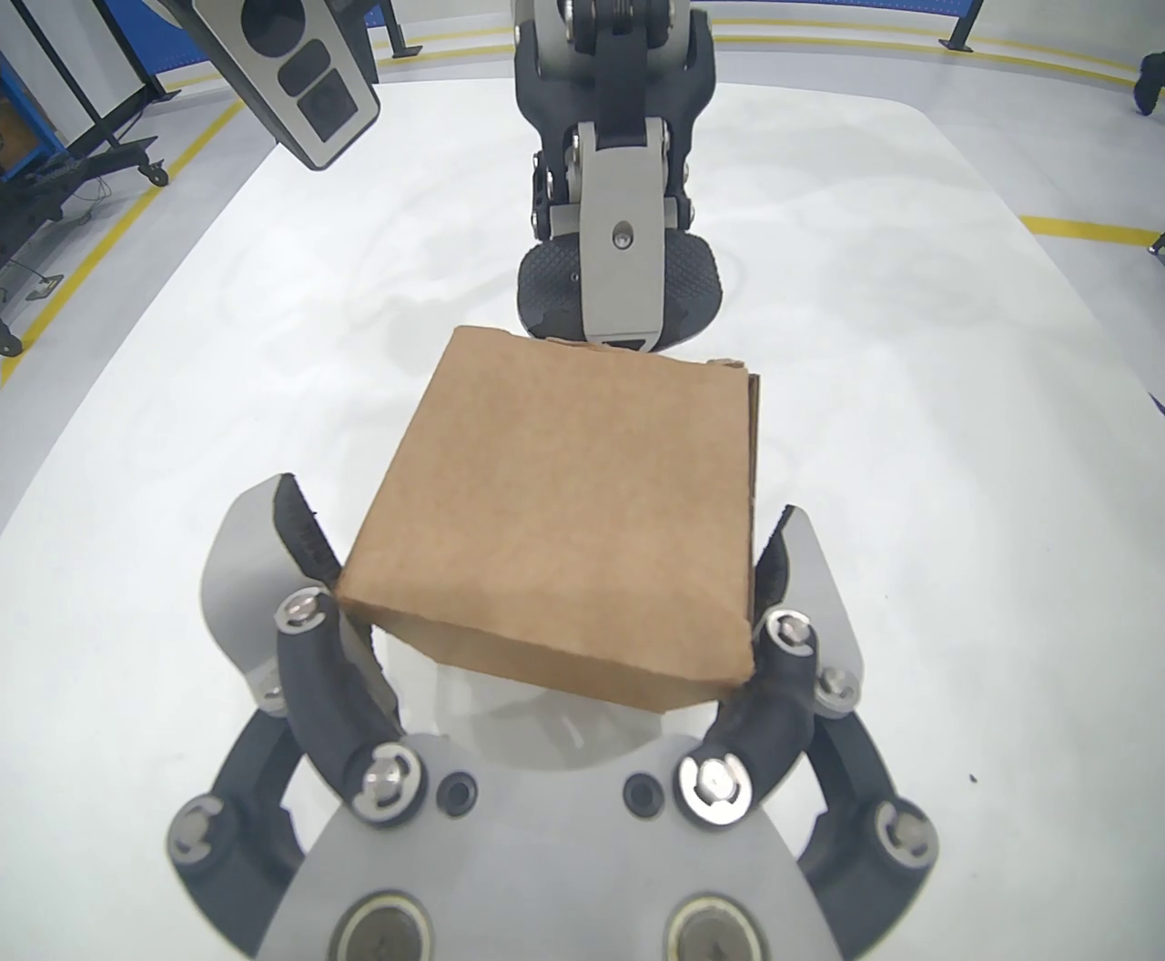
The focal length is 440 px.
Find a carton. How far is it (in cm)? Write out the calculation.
Position in the image: (565, 520)
Edge pixels: (377, 493), (751, 545)
Size in the image = √((751 − 377)² + (545 − 493)²) = 378 px
True size ≈ 8.0 cm
Distance = focal length × true size ÷ size in the image = 440 × 8.0 ÷ 378 = 9.3 cm
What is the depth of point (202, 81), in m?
2.286
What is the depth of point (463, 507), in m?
0.093
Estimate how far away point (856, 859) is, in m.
0.058
